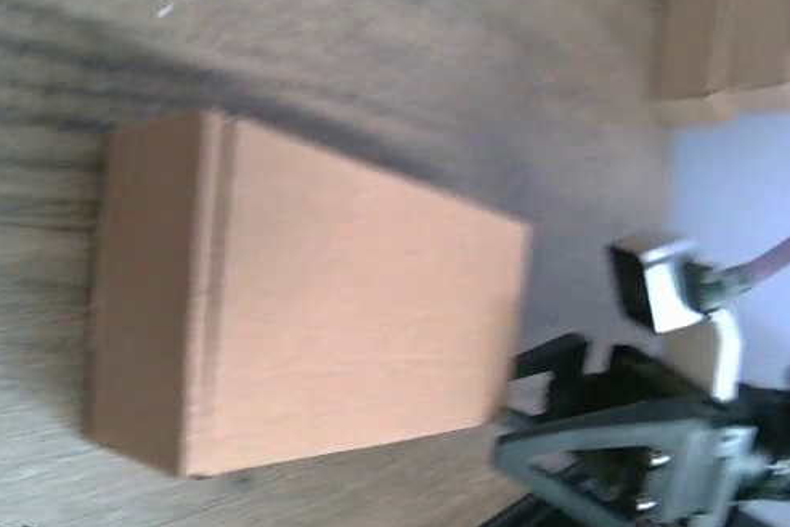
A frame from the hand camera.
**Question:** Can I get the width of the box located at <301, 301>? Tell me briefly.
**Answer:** In reality, the box located at <301, 301> is 8.8 cm wide.

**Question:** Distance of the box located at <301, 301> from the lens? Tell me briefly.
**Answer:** Relative to the camera, the box located at <301, 301> sits at a depth of 17.5 cm.

